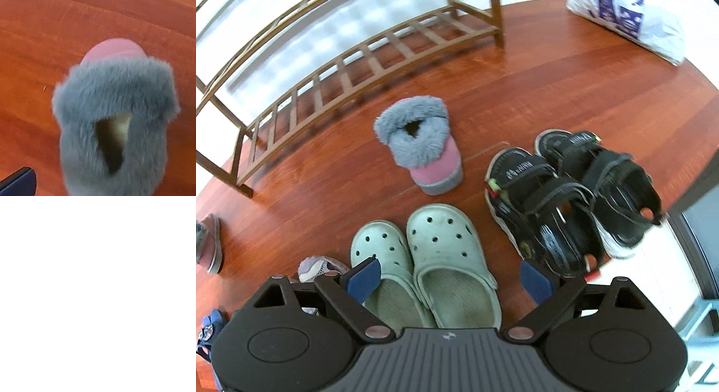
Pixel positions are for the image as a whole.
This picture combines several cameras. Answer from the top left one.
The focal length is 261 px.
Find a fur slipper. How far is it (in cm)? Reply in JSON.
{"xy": [116, 135], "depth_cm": 17.3}
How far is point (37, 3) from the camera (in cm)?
33.8
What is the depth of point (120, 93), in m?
0.174
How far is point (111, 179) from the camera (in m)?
0.157
